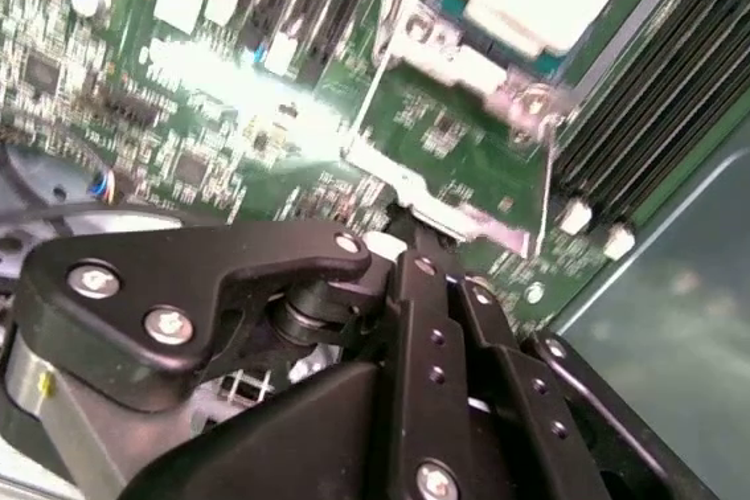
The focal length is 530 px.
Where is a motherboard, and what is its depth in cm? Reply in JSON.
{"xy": [520, 101], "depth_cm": 17.8}
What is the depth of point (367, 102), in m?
0.19
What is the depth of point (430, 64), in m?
0.17
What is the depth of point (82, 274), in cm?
7.3
